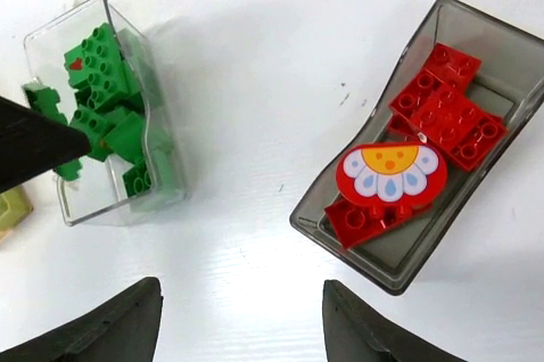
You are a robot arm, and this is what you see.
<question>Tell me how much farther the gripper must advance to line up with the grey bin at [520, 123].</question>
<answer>Approximately 123 mm.</answer>
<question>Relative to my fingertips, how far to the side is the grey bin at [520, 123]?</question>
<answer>Right by 150 mm.</answer>
